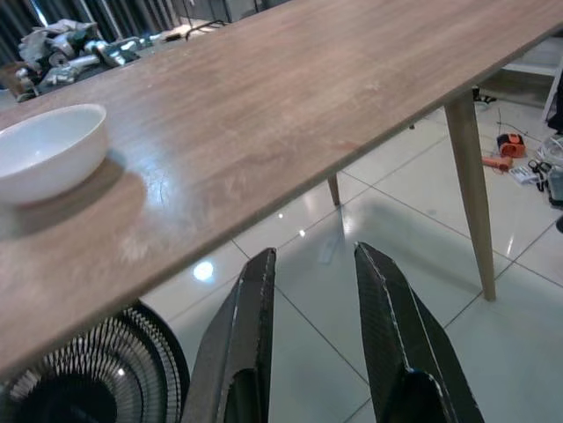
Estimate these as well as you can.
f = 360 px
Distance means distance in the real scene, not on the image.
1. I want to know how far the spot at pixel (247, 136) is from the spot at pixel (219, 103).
The distance is about 4.6 inches.
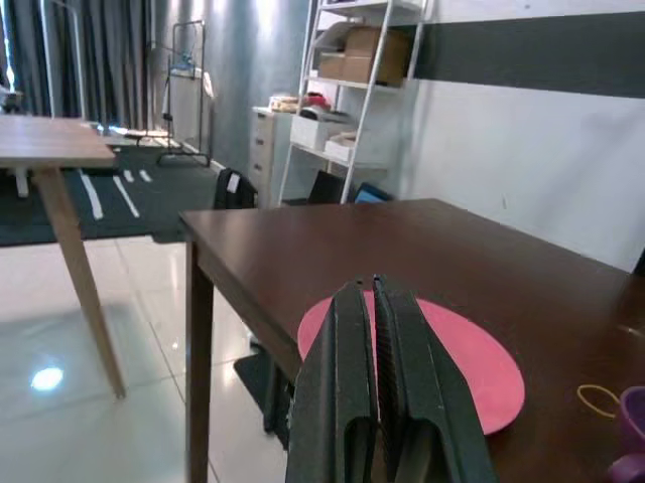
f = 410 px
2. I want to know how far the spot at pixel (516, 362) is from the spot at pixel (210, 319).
The distance is about 19.5 inches.
